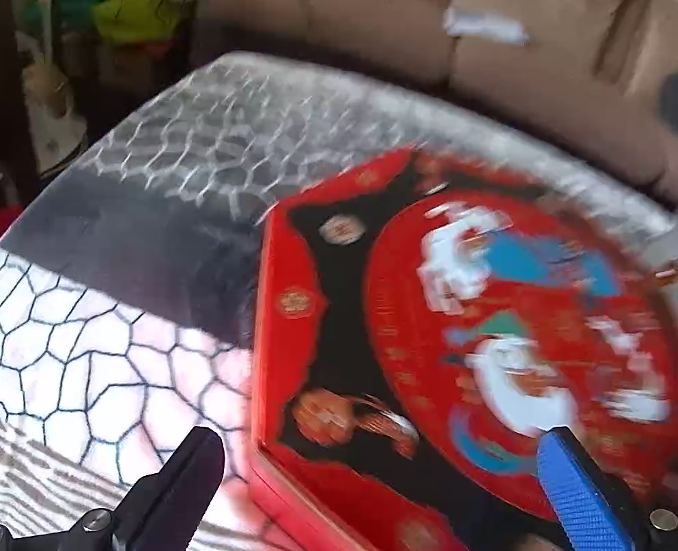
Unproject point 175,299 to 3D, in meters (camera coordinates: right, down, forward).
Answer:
(-0.098, 0.013, 0.239)

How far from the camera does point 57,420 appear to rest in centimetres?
17.4

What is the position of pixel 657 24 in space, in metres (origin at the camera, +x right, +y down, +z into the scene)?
(1.115, -0.975, 1.002)

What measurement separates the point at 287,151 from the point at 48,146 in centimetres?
88.3

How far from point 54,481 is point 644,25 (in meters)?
1.854

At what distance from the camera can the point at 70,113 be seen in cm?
90.4

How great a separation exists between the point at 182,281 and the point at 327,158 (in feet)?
0.598

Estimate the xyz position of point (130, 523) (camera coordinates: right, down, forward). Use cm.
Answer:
(-4.2, 4.6, 6.4)

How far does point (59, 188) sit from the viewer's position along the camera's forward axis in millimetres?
277

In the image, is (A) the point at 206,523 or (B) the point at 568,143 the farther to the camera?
(B) the point at 568,143

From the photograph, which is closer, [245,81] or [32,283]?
[32,283]

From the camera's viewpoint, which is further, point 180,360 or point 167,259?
point 167,259

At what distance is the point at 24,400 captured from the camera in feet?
0.570

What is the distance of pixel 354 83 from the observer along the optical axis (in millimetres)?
498

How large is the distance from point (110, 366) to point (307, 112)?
1.058 ft

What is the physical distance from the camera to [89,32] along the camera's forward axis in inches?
39.13

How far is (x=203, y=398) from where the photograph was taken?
0.668ft

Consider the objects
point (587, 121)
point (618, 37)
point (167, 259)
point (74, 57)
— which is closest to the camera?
point (167, 259)

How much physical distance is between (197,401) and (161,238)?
12.0 cm

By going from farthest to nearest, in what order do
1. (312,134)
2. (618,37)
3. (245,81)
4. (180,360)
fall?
(618,37), (245,81), (312,134), (180,360)

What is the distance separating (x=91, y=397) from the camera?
0.613ft

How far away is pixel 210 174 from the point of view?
1.055 feet

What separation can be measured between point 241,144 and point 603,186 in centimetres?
48.6
